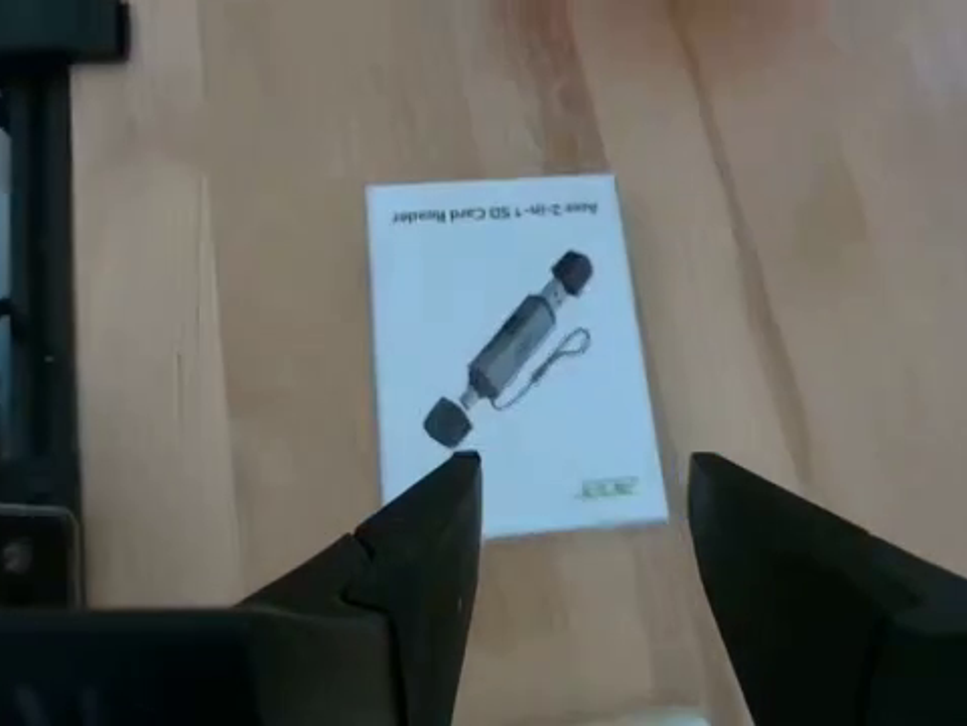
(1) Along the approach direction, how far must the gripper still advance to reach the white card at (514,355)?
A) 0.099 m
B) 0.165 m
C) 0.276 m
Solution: A
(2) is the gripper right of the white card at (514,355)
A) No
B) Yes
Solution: B
